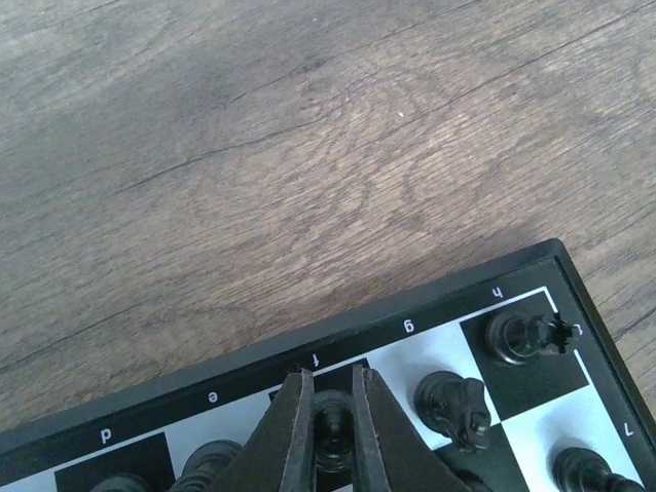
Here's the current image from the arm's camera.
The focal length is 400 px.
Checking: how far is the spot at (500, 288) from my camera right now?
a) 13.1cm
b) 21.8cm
a)
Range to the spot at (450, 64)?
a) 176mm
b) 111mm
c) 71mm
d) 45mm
a)
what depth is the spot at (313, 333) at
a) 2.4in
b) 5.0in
b)
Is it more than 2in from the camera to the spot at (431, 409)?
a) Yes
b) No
a)
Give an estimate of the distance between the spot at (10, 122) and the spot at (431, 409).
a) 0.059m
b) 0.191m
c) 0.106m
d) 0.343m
b)
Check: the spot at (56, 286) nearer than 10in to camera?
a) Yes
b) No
a)
